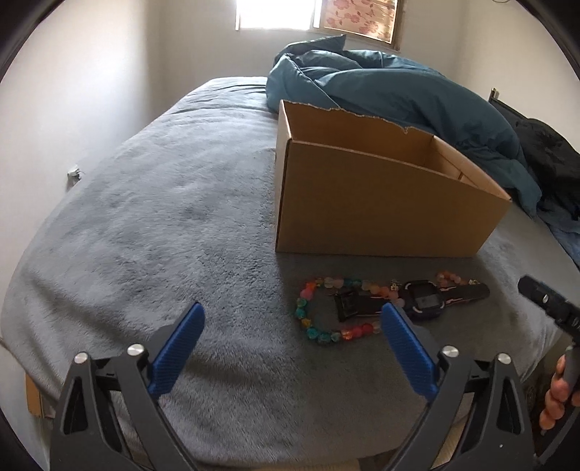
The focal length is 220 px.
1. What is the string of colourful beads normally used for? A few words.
Wearing as jewellery
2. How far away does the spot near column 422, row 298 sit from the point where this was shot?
approximately 18.4 cm
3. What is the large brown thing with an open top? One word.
Box
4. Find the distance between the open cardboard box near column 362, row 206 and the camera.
approximately 17.8 cm
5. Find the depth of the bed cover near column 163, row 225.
approximately 22.0 cm
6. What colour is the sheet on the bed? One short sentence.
The sheet is grey.
